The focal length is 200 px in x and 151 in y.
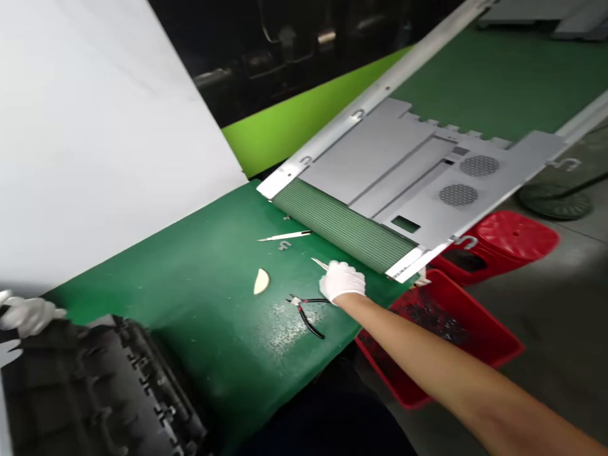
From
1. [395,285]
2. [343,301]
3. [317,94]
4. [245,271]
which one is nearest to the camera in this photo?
[343,301]

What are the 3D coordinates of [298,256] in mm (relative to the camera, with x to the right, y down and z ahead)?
(-19, 114, 607)

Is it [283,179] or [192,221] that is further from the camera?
[192,221]

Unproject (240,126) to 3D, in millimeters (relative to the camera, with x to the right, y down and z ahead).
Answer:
(-229, -481, 717)

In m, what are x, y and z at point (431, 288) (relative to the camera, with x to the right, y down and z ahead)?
(0.721, 0.453, 1.172)

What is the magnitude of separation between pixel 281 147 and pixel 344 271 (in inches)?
27.77

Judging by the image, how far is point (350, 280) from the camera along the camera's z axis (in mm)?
468

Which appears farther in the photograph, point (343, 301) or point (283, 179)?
point (283, 179)

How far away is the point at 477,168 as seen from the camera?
0.428m

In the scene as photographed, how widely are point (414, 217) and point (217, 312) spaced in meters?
0.581

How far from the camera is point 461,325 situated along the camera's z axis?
1141 millimetres

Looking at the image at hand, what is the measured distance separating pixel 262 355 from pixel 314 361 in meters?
0.124

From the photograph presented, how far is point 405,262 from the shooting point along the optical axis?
0.459 m

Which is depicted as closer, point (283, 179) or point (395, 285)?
point (395, 285)

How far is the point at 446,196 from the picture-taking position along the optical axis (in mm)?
429

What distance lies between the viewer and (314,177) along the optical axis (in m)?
0.558

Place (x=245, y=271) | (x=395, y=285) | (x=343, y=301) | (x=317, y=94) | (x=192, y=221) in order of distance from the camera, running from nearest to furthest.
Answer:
(x=343, y=301) → (x=395, y=285) → (x=245, y=271) → (x=192, y=221) → (x=317, y=94)

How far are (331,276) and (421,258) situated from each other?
0.670 ft

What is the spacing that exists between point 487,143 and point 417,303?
46.57 inches

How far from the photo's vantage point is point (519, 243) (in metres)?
0.932

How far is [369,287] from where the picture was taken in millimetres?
551

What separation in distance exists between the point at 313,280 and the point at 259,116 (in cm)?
78.2

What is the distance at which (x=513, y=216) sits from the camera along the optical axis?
98.1 centimetres
